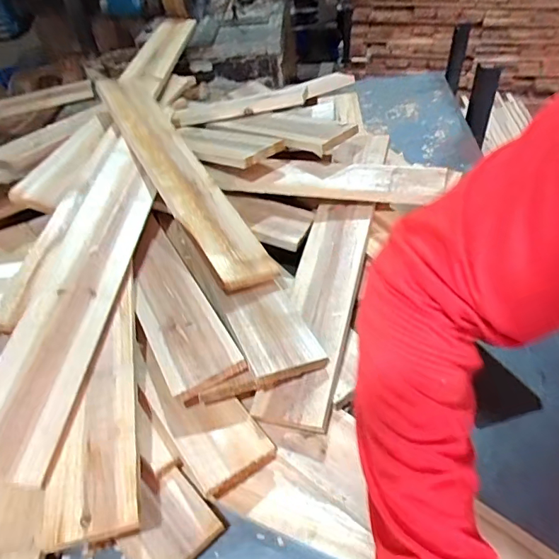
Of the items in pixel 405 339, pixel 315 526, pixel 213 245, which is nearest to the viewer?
pixel 405 339

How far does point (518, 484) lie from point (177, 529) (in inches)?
13.49

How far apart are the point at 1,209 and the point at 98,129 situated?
20.0 centimetres

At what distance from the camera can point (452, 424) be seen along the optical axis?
28.5cm

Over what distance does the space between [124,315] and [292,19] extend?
1.438 metres

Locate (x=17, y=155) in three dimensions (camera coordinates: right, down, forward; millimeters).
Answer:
(-389, -184, 691)

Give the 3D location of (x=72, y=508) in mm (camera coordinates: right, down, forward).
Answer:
(-175, 194, 394)

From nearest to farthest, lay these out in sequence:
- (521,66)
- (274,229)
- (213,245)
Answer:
1. (213,245)
2. (274,229)
3. (521,66)

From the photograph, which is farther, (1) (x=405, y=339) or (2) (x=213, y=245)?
(2) (x=213, y=245)

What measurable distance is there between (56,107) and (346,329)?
1.033m

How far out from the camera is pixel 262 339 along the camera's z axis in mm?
498

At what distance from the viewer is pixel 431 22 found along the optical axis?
1.765 m

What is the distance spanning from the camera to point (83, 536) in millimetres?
380

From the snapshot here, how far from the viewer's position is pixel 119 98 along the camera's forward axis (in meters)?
0.744

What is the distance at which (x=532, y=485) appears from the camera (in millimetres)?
476

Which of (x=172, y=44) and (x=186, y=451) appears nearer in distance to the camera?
(x=186, y=451)

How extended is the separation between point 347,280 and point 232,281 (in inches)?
5.54

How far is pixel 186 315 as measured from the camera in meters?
0.530

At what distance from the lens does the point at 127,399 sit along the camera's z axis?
45.9 centimetres

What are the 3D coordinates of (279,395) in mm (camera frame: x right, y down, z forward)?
(0, 121, 486)

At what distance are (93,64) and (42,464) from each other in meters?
1.092

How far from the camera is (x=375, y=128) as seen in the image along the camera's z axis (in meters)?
0.965
